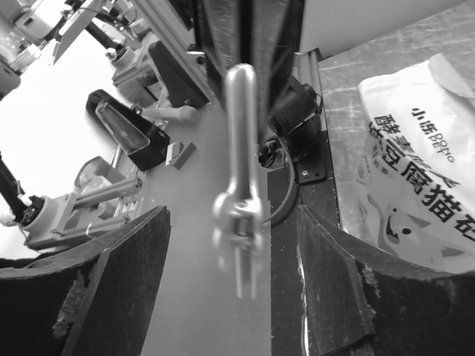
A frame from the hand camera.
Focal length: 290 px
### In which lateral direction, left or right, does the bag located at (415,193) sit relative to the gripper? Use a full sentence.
The lateral correction needed for the bag located at (415,193) is to the right.

